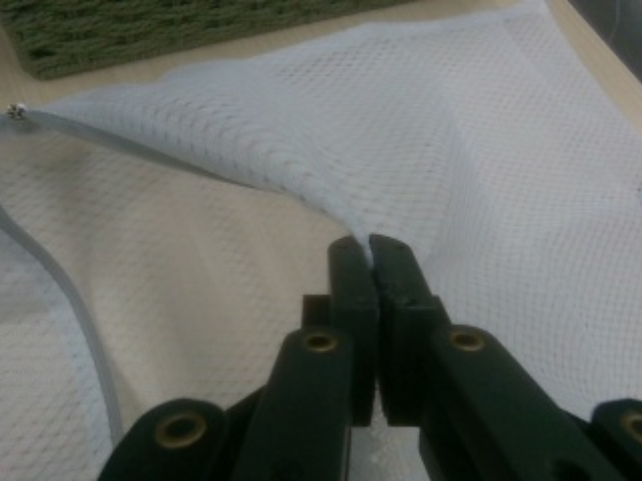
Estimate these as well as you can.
Say the depth of the point at [638, 207]. (Unit: millimeters) A rough figure will do. Number only. 312
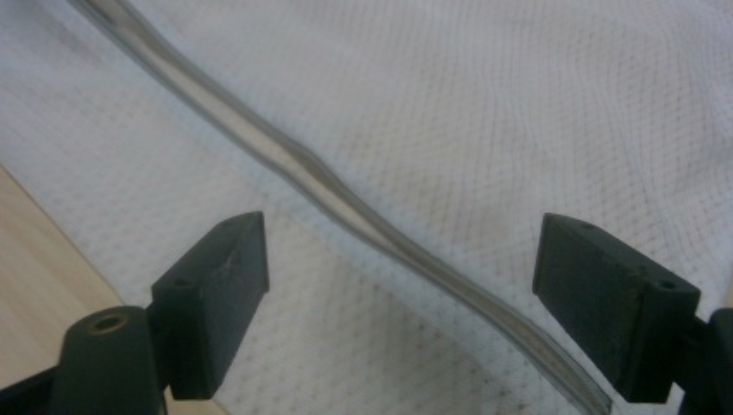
Say the depth of the point at [376, 30]. (Unit: millimeters) A rough figure will do. Number only. 235
